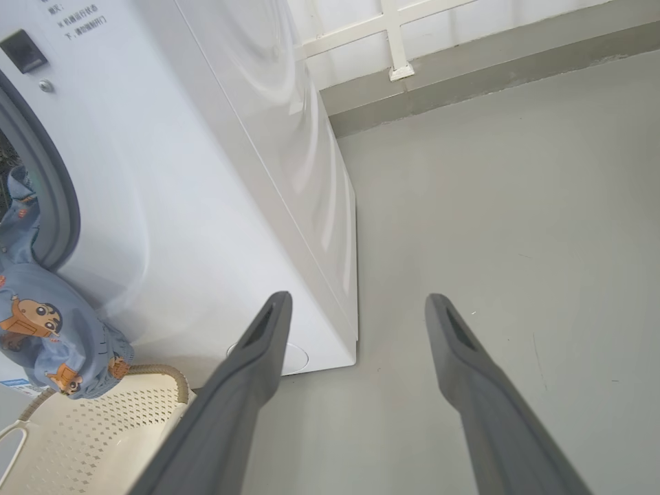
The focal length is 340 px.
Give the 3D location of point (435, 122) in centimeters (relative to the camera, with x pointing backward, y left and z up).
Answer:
(-81.0, -25.9, 30.8)

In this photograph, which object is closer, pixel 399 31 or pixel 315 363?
pixel 315 363

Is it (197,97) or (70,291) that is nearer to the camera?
(197,97)

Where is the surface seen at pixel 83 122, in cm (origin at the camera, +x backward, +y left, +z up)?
(-23.8, 17.3, 8.8)

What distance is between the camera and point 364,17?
82.8 centimetres

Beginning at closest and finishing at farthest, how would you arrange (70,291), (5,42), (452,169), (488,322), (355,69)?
(5,42) < (70,291) < (488,322) < (452,169) < (355,69)

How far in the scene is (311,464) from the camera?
419mm

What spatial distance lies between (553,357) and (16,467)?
0.710 meters

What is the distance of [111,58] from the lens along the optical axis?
199 mm

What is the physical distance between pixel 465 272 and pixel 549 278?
0.116m

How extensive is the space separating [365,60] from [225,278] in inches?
31.82

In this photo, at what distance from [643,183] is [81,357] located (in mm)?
797

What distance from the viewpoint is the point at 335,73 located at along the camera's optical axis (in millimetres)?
931

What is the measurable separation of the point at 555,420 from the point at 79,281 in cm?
53.8

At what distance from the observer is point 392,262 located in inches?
22.83

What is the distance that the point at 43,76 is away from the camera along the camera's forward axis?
0.723 ft

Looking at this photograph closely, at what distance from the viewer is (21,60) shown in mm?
212

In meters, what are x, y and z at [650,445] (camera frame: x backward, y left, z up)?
(-0.308, -0.323, -0.200)

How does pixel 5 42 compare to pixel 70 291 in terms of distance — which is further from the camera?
pixel 70 291

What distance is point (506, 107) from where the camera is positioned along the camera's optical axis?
749 millimetres

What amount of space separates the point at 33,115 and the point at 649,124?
2.863 feet

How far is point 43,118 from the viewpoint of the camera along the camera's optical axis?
0.796 feet

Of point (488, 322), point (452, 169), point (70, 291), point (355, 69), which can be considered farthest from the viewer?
point (355, 69)
